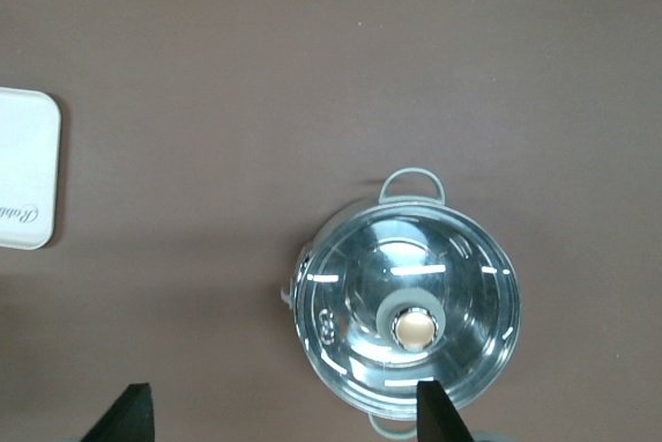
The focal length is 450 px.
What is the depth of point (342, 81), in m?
0.59
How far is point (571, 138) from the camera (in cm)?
58.2
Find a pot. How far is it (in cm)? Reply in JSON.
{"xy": [404, 318], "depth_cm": 43.2}
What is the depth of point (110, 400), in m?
0.66
